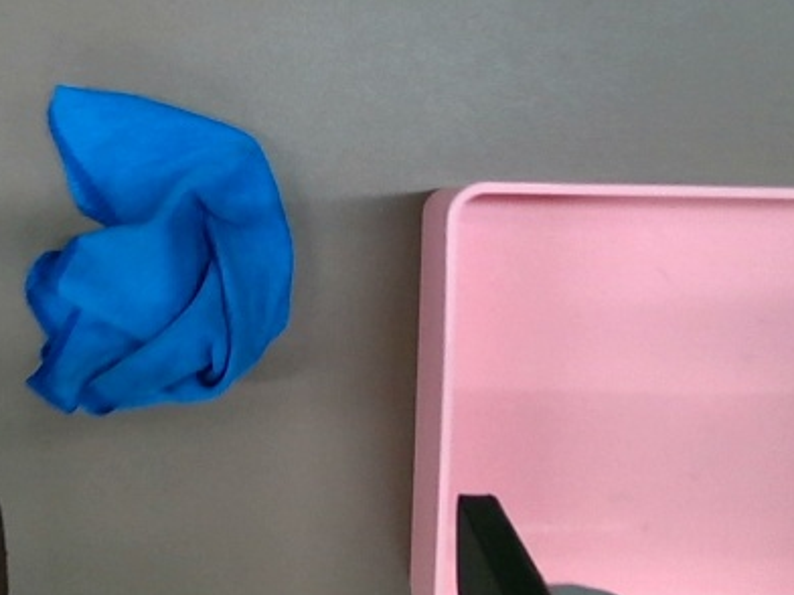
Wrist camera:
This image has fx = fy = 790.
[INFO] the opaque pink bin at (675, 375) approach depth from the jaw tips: 23.3 cm
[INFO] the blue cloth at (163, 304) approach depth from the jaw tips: 20.2 cm
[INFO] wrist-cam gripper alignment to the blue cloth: left: 4.2 cm / up: 0.1 cm
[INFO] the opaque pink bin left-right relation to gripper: right
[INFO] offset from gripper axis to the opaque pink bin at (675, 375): right: 21.6 cm / down: 4.4 cm
